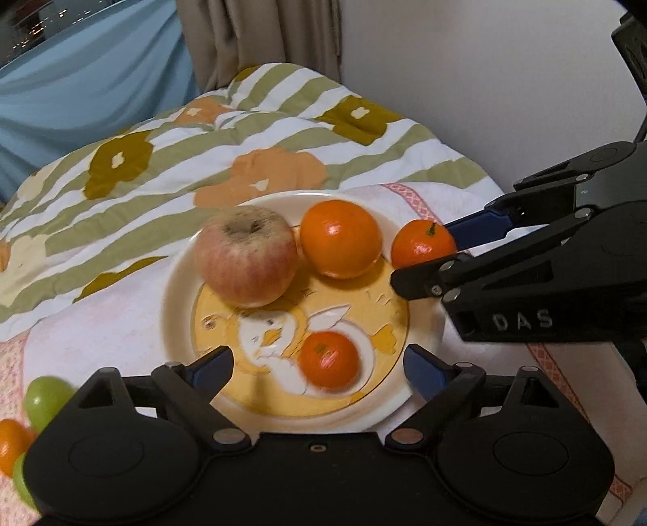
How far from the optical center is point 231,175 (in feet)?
2.034

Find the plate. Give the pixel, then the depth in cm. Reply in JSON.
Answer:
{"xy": [178, 283], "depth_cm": 21.2}

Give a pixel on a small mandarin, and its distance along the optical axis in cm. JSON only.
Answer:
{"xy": [329, 357], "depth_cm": 16.6}

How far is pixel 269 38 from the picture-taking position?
2.772 ft

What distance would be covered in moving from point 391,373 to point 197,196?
0.555m

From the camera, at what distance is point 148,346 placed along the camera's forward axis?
0.209m

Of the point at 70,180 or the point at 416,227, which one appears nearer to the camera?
the point at 416,227

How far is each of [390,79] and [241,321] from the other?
1094 millimetres

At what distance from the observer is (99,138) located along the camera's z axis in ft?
3.147

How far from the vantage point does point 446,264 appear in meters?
0.117

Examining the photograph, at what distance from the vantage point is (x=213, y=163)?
630mm

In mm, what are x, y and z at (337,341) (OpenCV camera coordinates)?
(11, 34, 171)

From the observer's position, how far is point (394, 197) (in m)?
0.290

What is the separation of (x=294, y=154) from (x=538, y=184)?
0.569 meters

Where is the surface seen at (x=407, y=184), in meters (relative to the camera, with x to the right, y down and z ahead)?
(0.095, -0.105, 0.303)

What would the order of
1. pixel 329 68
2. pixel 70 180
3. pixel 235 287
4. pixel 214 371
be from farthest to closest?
pixel 329 68 → pixel 70 180 → pixel 235 287 → pixel 214 371

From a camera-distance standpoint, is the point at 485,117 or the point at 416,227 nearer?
the point at 416,227

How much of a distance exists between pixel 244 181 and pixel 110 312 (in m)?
0.446

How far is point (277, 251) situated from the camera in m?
0.182
